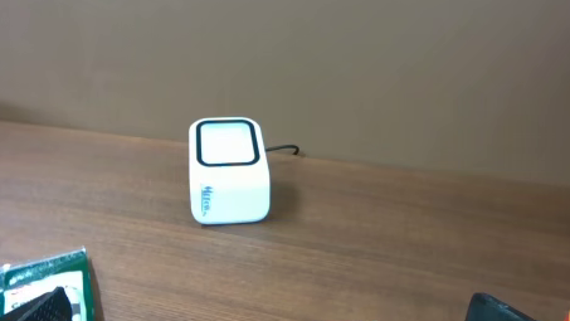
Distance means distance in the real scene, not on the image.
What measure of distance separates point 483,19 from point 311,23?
0.220 m

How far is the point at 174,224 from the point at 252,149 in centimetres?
12.4

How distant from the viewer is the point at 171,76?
63.9cm

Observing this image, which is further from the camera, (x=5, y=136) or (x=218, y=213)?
(x=5, y=136)

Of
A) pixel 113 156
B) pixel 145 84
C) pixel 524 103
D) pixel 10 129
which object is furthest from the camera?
pixel 10 129

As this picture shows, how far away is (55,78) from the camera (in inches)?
26.87

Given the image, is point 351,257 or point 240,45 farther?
point 240,45

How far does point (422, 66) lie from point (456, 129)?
0.104 meters

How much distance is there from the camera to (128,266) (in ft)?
1.278

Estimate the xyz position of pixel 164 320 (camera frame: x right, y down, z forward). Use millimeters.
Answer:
(-100, 132, 330)

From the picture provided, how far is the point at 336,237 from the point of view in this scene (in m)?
0.452

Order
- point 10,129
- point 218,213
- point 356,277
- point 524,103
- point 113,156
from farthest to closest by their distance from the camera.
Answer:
point 10,129
point 113,156
point 524,103
point 218,213
point 356,277

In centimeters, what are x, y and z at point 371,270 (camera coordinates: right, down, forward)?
(8.5, 10.8, 40.3)

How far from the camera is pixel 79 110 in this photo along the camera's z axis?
2.298ft

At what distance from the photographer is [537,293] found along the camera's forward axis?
1.261 ft

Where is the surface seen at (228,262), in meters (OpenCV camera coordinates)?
(-0.056, 0.101, 0.401)

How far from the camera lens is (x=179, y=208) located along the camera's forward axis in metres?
0.487

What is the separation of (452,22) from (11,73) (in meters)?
0.717

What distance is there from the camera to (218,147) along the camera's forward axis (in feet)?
1.566

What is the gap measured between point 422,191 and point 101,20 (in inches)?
21.38

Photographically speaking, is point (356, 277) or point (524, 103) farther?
point (524, 103)

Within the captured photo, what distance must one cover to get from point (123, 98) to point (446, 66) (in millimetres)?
500

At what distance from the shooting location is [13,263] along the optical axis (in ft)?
1.253
